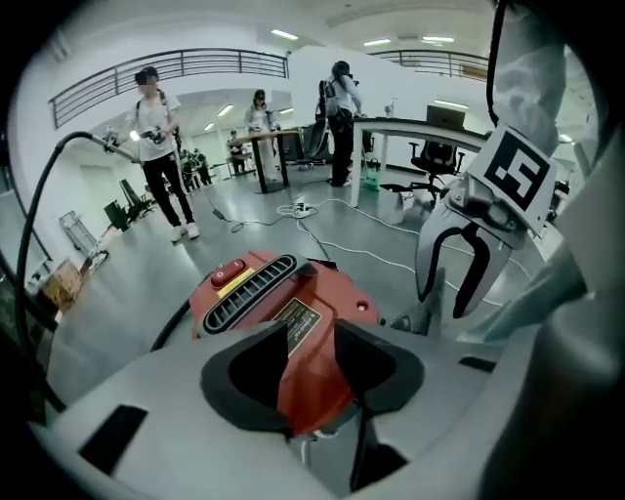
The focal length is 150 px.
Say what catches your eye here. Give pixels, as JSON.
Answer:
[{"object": "red vacuum cleaner", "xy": [327, 292]}]

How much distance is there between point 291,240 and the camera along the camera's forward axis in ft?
3.356

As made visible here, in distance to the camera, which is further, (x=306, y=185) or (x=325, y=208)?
(x=306, y=185)

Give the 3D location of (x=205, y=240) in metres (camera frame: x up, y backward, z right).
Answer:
(0.080, -1.141, -0.950)

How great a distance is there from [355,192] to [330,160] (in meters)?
3.032

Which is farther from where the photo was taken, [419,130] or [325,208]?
[325,208]

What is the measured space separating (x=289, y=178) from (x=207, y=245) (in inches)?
81.22

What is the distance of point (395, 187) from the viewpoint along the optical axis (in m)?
1.106

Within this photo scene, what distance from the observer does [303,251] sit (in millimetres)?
924

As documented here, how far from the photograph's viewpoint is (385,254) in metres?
0.843

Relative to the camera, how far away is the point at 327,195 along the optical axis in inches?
66.54

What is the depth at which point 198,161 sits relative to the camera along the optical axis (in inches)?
167.46

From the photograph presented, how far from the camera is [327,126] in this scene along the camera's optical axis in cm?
146.2

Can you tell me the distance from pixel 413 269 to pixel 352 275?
1.189 ft

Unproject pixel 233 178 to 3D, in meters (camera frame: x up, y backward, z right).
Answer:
(1.995, -3.592, -2.196)

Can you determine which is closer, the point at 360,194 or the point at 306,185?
the point at 360,194

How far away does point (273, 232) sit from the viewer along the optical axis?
3.687 ft

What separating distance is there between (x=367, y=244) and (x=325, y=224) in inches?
15.35
